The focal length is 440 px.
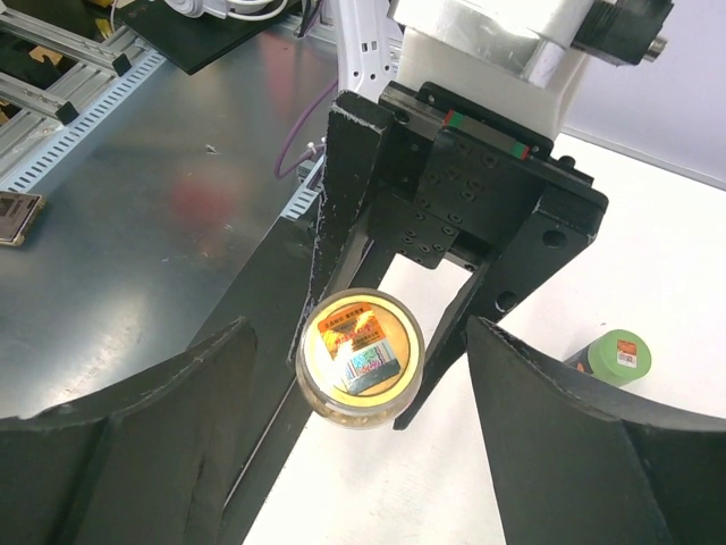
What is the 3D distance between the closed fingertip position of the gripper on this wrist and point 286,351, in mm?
381

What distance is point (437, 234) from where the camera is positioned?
20.0 centimetres

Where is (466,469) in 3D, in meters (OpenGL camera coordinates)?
(0.108, -0.201, -0.464)

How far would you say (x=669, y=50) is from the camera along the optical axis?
1.959 feet

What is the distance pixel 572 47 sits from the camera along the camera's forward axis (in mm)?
104

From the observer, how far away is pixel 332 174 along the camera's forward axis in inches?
6.54

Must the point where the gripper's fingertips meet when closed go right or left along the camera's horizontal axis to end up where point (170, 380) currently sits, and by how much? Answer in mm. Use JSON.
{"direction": "left", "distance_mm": 39}

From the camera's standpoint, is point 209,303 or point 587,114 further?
point 587,114

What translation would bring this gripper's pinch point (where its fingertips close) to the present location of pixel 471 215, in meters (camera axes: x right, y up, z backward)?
(0.044, 0.043, -0.027)

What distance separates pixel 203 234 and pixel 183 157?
0.14 meters

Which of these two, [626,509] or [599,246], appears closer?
[626,509]

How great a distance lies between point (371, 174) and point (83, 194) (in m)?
0.60

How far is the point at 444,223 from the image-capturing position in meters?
0.19

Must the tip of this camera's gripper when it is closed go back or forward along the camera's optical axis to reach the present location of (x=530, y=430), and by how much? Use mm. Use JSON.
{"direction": "back", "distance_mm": 56}

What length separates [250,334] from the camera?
0.14m

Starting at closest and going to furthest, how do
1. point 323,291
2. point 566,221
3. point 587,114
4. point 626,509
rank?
point 626,509 < point 566,221 < point 323,291 < point 587,114

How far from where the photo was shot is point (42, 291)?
539 millimetres

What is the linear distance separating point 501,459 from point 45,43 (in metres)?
0.93

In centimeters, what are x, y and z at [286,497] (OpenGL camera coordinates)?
(-7.9, -22.4, -44.8)

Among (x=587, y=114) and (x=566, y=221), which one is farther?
(x=587, y=114)

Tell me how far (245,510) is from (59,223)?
443 mm

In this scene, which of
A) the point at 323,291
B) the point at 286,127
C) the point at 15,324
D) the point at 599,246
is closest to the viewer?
the point at 323,291

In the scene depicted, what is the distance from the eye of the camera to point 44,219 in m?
0.59

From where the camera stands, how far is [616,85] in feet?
2.19

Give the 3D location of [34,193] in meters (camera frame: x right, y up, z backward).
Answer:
(-0.455, 0.117, -0.605)

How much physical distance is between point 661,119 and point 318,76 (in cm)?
54.5

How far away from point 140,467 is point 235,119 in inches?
26.83
